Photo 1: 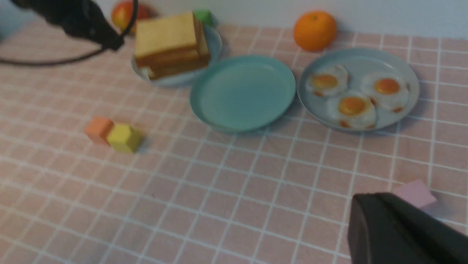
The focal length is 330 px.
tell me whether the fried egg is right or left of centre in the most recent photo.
Right
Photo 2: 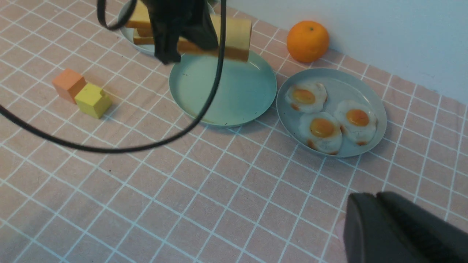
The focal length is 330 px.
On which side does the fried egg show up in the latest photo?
Right
